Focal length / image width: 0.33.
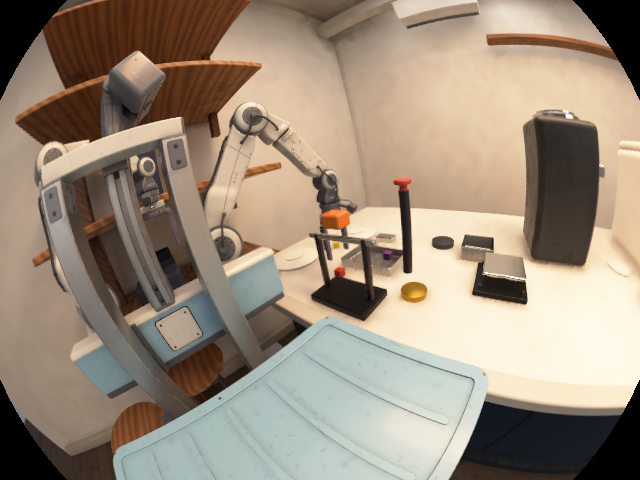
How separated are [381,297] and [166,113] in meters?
1.326

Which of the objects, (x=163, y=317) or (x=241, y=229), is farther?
(x=241, y=229)

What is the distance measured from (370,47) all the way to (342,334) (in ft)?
9.245

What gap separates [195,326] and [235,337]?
92 millimetres

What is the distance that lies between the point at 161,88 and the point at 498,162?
2507 mm

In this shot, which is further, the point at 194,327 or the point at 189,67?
the point at 189,67

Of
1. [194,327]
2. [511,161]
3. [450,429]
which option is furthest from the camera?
[511,161]

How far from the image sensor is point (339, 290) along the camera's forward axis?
0.626 meters

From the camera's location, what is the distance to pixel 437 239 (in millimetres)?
799

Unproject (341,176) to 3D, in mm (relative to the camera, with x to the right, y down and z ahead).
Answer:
(242, -716, 2290)

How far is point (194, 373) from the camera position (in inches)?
30.50

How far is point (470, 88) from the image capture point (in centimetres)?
125.9

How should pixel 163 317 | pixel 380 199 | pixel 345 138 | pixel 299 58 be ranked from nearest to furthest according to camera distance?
pixel 163 317
pixel 299 58
pixel 345 138
pixel 380 199

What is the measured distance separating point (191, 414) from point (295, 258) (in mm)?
755

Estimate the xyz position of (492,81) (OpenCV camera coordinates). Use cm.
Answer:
(159.6, -146.7, 106.5)

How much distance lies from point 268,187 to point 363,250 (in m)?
1.353

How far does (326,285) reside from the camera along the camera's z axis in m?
0.654

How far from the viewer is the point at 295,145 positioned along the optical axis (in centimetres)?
53.4

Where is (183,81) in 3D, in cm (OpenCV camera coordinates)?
(-56.8, -66.0, 56.5)

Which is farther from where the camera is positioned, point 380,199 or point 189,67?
point 380,199

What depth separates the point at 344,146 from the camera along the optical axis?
227.6cm

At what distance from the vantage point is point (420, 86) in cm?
159.1

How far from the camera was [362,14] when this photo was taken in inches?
50.42
